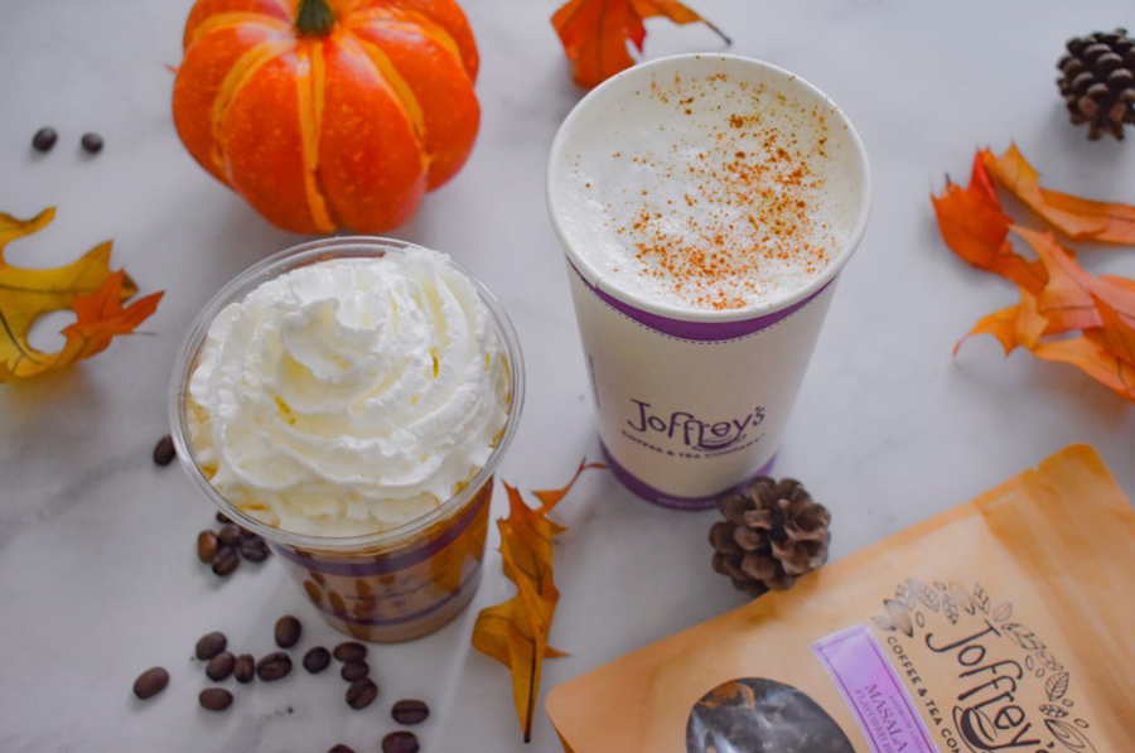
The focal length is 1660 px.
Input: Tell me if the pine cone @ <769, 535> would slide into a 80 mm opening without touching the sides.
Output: yes
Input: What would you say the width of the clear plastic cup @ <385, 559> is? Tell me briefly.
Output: The clear plastic cup @ <385, 559>: about 84 mm.
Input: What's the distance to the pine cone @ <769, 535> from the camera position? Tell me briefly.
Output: About 524 mm from the camera.
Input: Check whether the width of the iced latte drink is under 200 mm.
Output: yes
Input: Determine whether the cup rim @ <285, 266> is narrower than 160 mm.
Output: yes
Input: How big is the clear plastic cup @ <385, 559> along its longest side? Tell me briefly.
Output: I'd say 122 mm.
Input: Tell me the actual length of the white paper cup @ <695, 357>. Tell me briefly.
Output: Somewhere around 133 mm.
